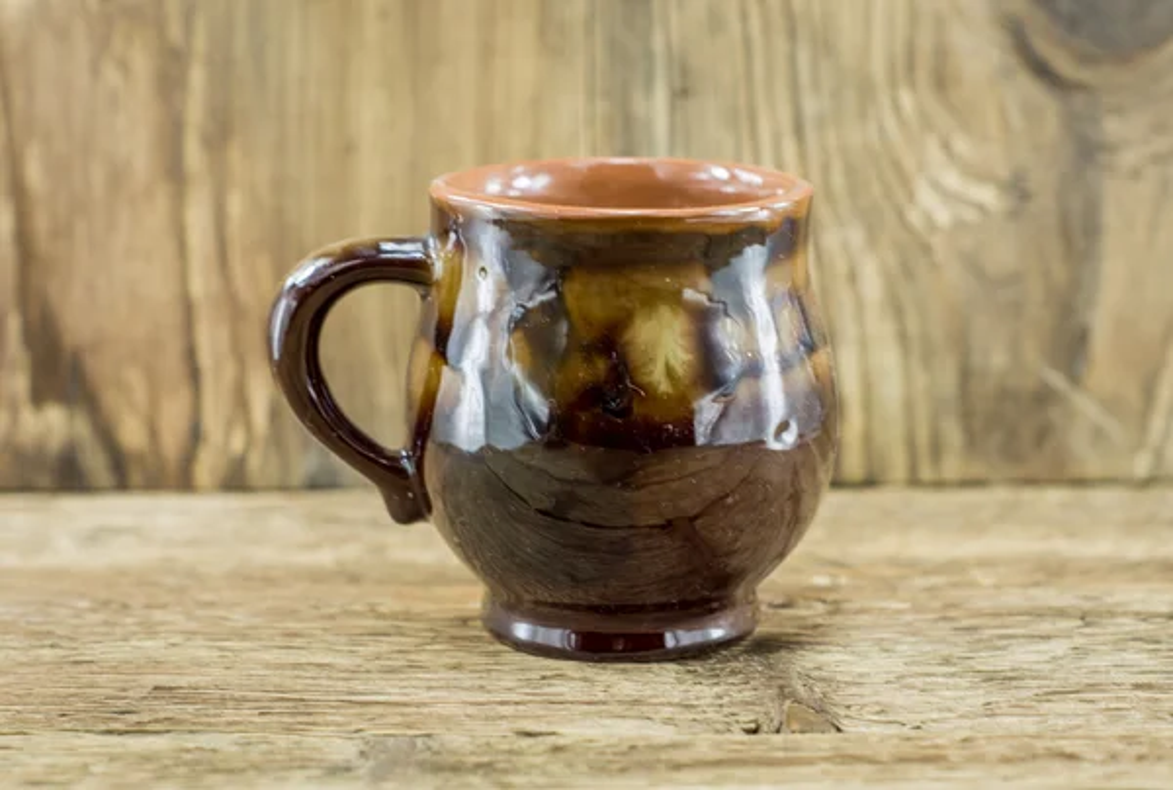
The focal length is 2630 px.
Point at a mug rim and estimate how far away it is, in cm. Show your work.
Pixel: (679, 169)
Edges: (433, 188), (812, 192)
Size in the image = sqrt((812 - 433)^2 + (192 - 188)^2) = 379 px
Real size ≈ 7.8 cm
Distance from the camera = focal length * real size / size in the image = 2630 * 7.8 / 379 = 54.1 cm
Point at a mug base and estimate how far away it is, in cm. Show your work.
Pixel: (620, 630)
Edges: (487, 628), (755, 626)
Size in the image = sqrt((755 - 487)^2 + (628 - 626)^2) = 268 px
Real size ≈ 5.5 cm
Distance from the camera = focal length * real size / size in the image = 2630 * 5.5 / 268 = 54.0 cm
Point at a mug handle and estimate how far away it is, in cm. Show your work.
Pixel: (307, 366)
Edges: (331, 247), (391, 517)
Size in the image = sqrt((391 - 331)^2 + (517 - 247)^2) = 277 px
Real size ≈ 5.8 cm
Distance from the camera = focal length * real size / size in the image = 2630 * 5.8 / 277 = 55.1 cm
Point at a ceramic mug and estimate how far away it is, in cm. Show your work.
Pixel: (595, 394)
Edges: (352, 241), (786, 554)
Size in the image = sqrt((786 - 352)^2 + (554 - 241)^2) = 535 px
Real size ≈ 10.7 cm
Distance from the camera = focal length * real size / size in the image = 2630 * 10.7 / 535 = 52.6 cm
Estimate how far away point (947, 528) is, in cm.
64.9
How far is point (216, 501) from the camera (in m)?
0.677
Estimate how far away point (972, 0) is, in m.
0.668
